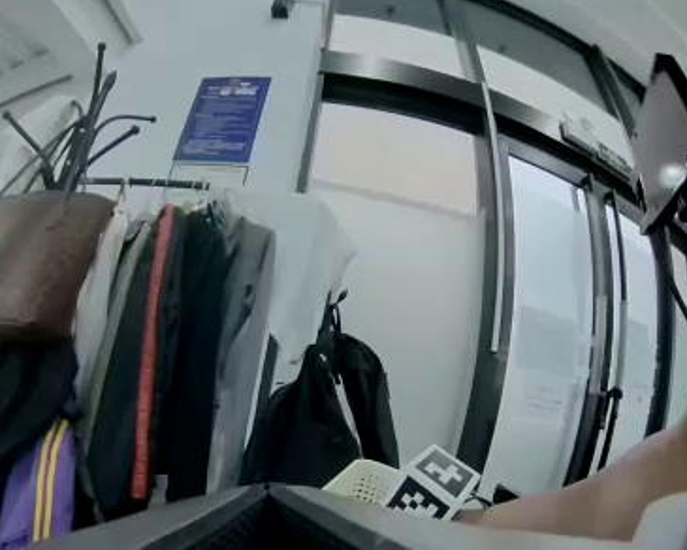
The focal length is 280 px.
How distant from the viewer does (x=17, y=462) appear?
209 mm

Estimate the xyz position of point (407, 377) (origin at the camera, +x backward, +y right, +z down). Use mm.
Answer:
(-1194, 289, 426)

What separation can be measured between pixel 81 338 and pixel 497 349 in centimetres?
146.0

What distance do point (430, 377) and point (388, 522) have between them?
49.24 inches

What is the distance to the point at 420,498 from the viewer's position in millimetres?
225

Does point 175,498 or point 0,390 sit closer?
point 0,390

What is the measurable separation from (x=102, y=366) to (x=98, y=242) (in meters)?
0.237

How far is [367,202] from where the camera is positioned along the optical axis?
1395 millimetres

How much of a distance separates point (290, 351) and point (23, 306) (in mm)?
544

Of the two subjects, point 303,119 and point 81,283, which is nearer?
point 81,283

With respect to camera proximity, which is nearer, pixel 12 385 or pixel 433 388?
pixel 12 385

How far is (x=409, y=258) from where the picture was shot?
1339 mm

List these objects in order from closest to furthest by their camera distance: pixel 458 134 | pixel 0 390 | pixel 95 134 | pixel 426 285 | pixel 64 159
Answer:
pixel 0 390
pixel 64 159
pixel 95 134
pixel 426 285
pixel 458 134

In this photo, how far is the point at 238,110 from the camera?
1.021 m

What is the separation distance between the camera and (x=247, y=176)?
0.945 metres

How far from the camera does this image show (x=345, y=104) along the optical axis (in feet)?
5.160

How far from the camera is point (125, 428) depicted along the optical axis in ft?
1.205

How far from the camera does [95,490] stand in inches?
11.35

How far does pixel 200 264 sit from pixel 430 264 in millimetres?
1041

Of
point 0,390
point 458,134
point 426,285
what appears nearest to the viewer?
point 0,390

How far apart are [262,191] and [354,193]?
0.671 meters

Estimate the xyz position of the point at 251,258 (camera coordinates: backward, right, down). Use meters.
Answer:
(-0.625, -0.203, -0.041)

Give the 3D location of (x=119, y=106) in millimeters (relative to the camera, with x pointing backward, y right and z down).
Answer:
(-986, -914, -832)
